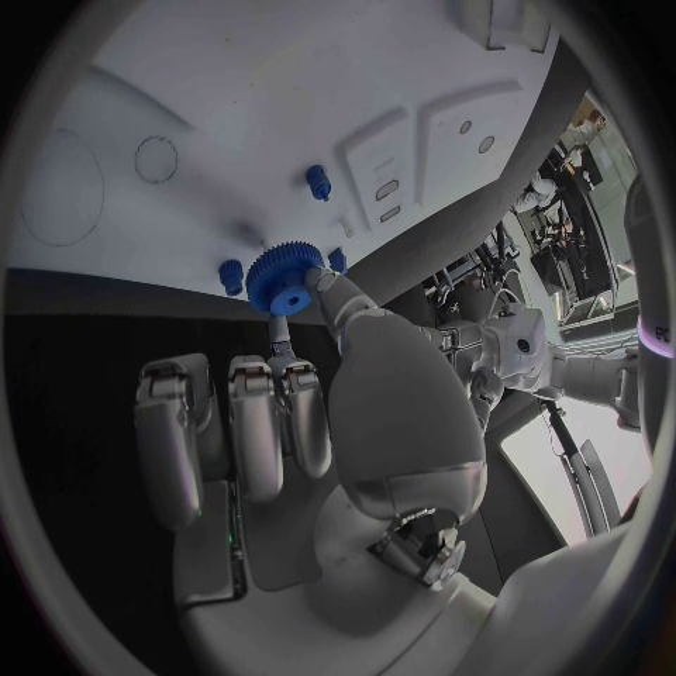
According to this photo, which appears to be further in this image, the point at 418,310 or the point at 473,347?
the point at 418,310

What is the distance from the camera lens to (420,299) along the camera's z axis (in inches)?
49.30

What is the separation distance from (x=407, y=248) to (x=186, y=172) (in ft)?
1.070

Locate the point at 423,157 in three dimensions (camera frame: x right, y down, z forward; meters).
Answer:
(0.074, -0.117, 0.117)

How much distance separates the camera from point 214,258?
0.435ft

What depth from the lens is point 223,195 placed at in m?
0.092

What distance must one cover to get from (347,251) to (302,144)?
0.483 feet

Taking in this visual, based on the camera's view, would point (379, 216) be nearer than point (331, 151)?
No

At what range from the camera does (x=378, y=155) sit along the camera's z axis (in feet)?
0.354

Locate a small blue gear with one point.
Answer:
[282,276]

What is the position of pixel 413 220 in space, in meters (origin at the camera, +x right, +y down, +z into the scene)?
(0.103, -0.119, 0.212)

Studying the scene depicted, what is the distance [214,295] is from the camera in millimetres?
176

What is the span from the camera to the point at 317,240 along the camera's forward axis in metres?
0.184

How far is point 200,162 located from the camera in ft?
0.222

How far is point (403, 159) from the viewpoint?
0.116 metres

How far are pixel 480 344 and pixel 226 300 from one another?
0.334 m

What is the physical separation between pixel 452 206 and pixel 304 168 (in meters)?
0.253

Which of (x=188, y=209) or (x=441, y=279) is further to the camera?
(x=441, y=279)
